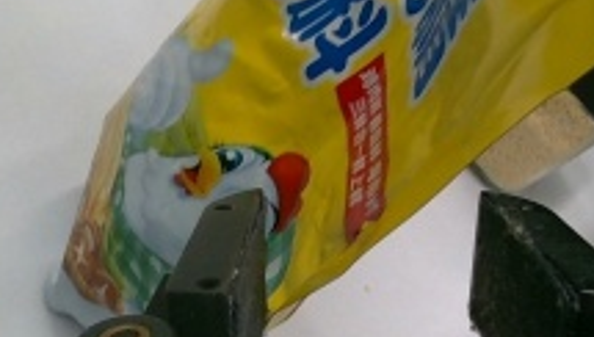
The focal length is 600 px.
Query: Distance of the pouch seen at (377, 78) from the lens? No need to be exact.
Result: 12 cm.
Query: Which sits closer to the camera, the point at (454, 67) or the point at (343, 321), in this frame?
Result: The point at (454, 67).
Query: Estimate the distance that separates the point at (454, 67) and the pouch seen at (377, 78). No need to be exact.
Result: 3 cm.
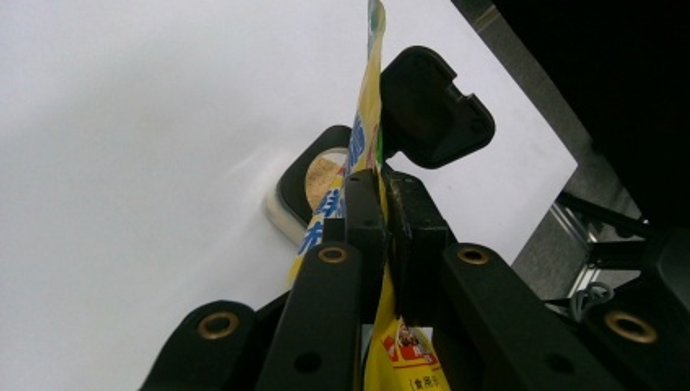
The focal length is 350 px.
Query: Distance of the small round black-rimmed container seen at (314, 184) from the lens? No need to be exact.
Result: 24 cm.
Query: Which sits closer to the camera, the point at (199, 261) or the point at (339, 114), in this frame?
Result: The point at (199, 261).
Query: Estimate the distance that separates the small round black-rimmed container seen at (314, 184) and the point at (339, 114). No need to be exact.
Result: 12 cm.
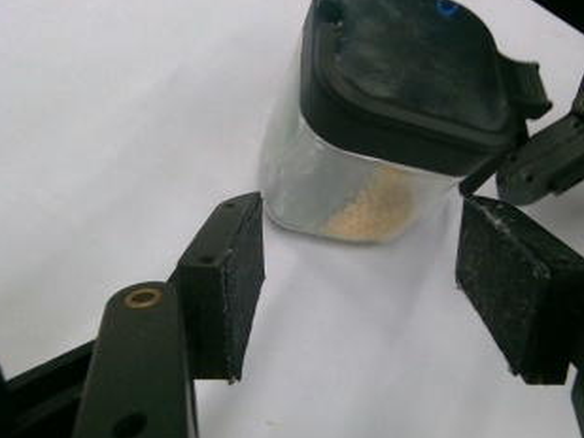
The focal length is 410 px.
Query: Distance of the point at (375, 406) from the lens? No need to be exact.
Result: 17 cm.
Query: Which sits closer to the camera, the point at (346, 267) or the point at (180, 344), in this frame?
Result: The point at (180, 344).
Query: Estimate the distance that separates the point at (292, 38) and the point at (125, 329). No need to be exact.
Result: 23 cm.
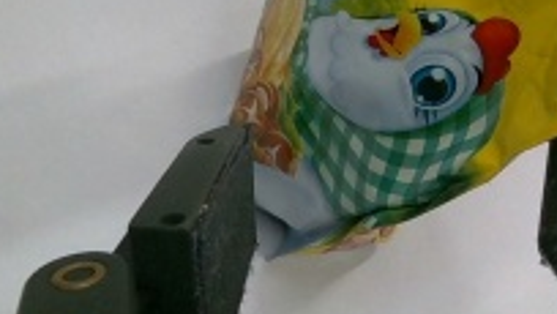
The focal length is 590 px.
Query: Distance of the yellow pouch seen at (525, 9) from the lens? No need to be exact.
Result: 12 cm.
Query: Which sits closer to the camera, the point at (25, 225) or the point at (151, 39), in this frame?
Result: The point at (25, 225).
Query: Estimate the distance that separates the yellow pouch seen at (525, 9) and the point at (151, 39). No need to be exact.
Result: 12 cm.
